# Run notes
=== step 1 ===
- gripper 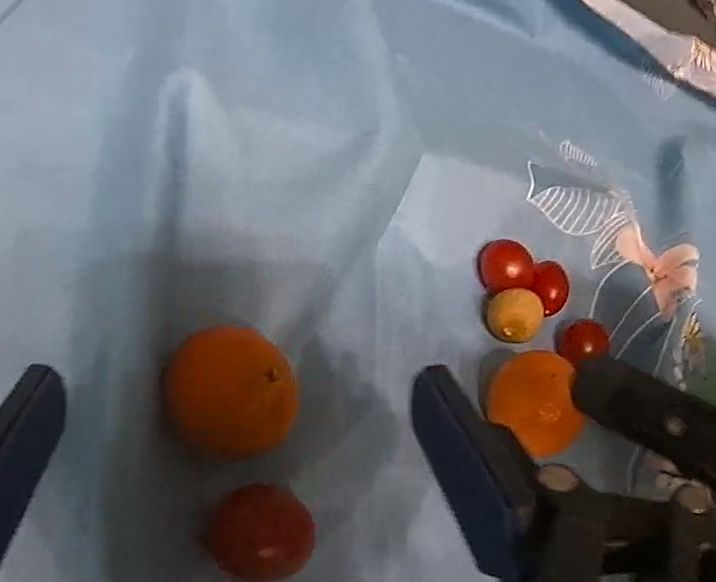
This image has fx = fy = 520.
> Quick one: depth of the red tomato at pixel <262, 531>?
13.4cm
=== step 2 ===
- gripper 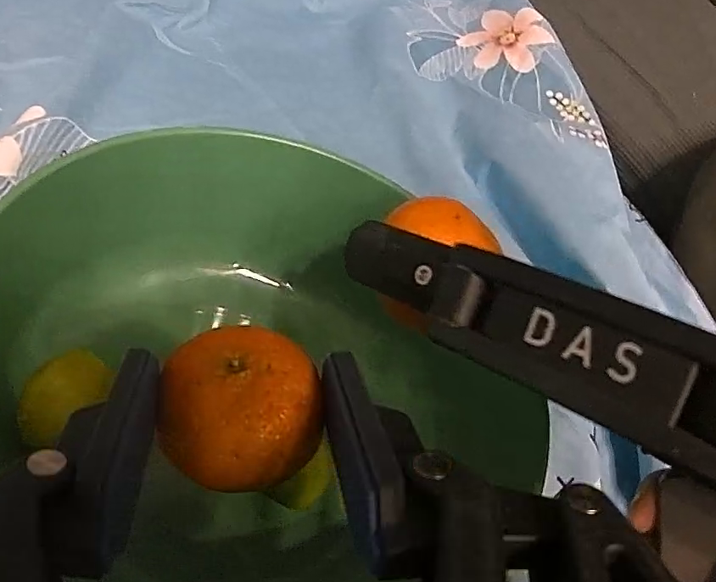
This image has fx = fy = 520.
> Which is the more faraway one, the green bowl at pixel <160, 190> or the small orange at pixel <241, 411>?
the green bowl
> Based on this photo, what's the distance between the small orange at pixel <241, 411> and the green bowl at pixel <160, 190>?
13.4cm
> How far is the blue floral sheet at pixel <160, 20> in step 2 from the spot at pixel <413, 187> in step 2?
25.0cm
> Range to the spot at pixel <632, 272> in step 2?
35.7cm
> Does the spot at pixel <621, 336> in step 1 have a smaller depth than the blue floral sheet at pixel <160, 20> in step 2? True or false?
true
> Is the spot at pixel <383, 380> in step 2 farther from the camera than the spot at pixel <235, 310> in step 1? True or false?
true
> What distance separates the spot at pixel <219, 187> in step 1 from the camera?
18.9cm
